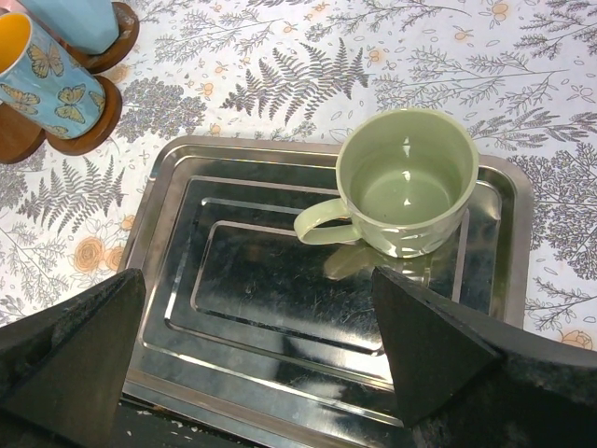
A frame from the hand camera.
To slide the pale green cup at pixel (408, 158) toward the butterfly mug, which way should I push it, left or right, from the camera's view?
left
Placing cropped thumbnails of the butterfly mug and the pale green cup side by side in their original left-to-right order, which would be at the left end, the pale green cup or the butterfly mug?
the butterfly mug
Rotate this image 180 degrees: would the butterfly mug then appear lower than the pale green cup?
yes
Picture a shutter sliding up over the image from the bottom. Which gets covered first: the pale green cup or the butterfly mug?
the pale green cup
